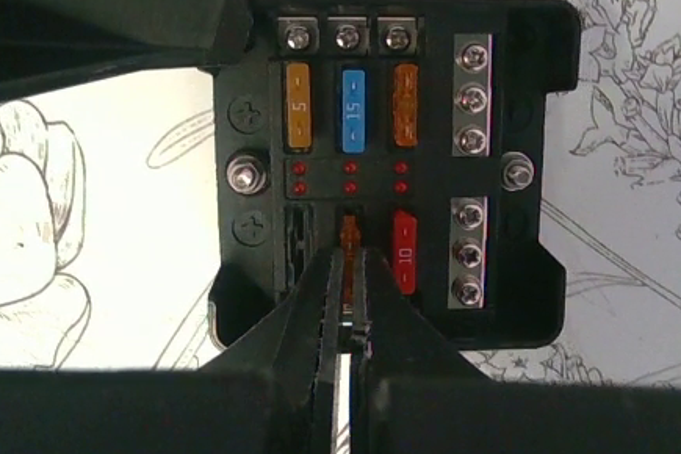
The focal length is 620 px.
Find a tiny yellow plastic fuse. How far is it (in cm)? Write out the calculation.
Location: (298, 72)
Edge pixels: (297, 63), (300, 149)
Size in the image = sqrt((300 - 297)^2 + (149 - 63)^2) = 86 px
Physical size: about 2.0 cm
Depth = focal length * physical size / size in the image = 620 * 2.0 / 86 = 14.4 cm
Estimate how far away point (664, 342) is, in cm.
19.3
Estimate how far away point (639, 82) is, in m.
0.177
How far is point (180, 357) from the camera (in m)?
0.186
